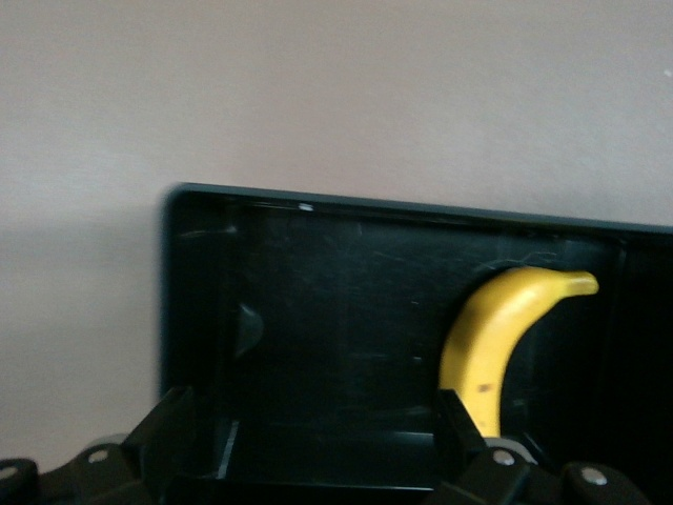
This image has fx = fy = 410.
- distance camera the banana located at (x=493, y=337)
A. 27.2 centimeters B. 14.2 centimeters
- A.
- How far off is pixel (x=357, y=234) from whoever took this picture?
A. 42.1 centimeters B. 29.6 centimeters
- B.
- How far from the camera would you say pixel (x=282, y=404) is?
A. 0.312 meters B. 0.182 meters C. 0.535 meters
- A.
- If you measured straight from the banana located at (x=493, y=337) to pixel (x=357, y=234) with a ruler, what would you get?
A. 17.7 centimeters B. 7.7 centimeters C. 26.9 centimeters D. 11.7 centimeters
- D.
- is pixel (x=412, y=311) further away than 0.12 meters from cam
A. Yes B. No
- A.
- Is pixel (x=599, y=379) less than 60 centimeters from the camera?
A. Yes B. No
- A.
